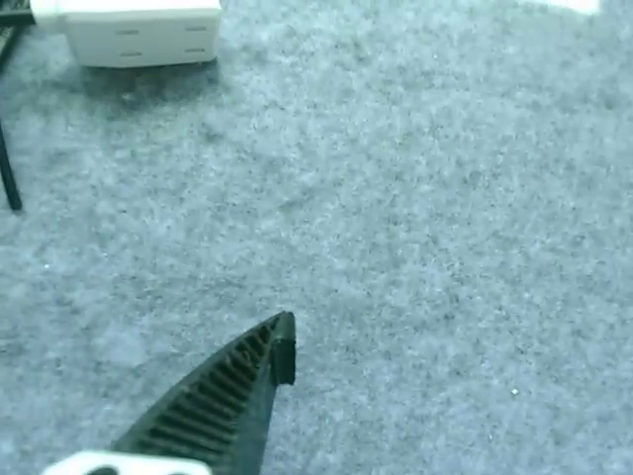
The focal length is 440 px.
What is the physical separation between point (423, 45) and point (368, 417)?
0.15 m

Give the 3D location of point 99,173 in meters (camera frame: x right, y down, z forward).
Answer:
(-0.078, -0.022, 0.152)

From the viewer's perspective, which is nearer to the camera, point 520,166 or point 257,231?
point 257,231

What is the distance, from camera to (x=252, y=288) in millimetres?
150

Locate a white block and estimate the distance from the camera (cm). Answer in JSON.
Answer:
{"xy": [130, 30], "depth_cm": 14.7}

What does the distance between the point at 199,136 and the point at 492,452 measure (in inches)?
5.83

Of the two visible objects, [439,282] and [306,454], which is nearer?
[306,454]

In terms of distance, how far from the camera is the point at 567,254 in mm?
172

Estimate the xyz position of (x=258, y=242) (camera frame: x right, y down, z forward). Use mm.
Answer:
(-24, 2, 154)

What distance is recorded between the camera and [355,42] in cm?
18.1

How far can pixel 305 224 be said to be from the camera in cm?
15.9

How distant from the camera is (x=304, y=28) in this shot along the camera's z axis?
179 millimetres

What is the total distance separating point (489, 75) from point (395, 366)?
12.5 cm

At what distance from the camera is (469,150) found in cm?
17.6

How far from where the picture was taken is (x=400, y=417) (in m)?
0.15

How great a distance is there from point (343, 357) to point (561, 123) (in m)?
0.13

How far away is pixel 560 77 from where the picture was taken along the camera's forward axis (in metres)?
0.19
